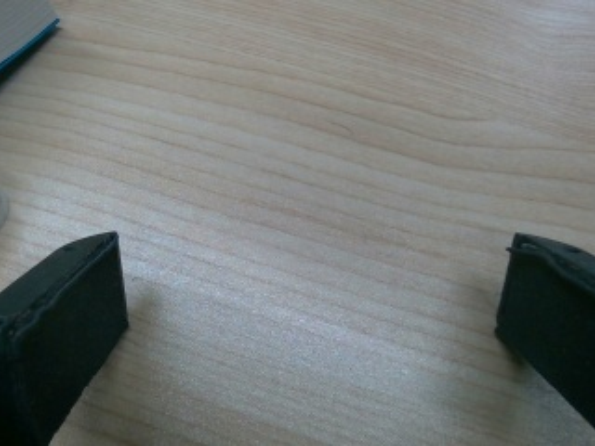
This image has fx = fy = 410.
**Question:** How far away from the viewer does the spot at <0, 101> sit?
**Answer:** 124 mm

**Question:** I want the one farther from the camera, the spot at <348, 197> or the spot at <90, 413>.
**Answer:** the spot at <348, 197>

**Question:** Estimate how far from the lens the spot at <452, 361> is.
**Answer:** 94 mm

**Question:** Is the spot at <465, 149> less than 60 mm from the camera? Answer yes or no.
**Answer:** no

